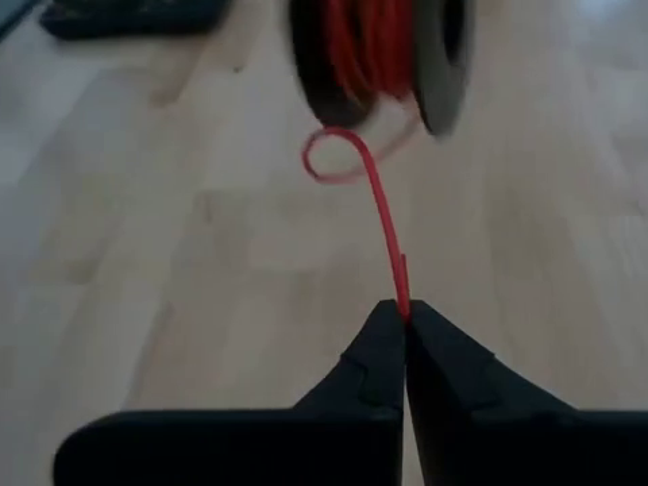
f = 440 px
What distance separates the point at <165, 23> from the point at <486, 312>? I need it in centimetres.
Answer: 37.1cm
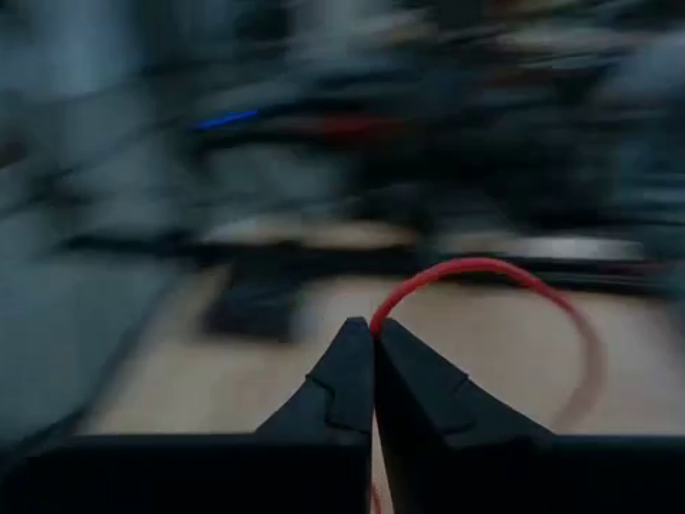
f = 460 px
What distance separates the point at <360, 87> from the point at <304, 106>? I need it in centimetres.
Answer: 13.8cm
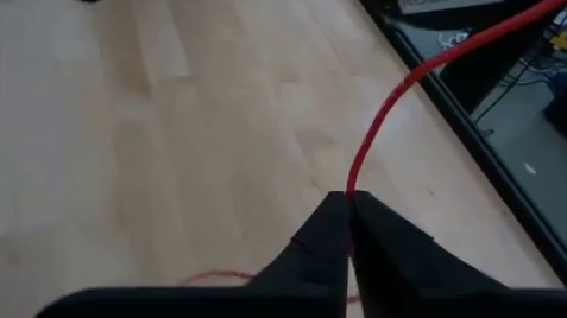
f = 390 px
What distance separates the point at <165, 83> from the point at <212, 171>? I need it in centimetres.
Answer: 11.9cm
